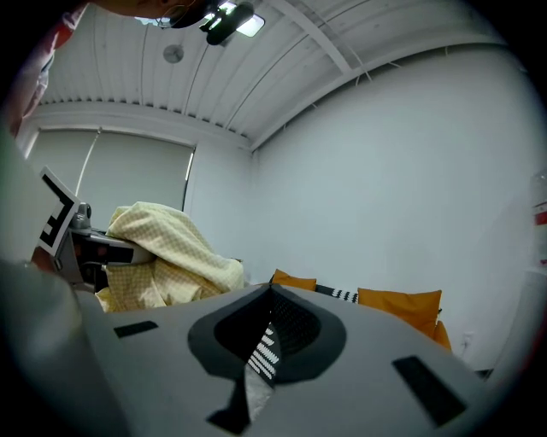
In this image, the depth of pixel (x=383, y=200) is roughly 0.8 meters.
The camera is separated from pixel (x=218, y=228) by 1.7 meters.
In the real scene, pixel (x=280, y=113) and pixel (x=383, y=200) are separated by 1.6 meters, point to point.
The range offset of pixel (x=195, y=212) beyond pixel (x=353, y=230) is 0.6 meters.
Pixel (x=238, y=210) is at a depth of 1.9 meters.
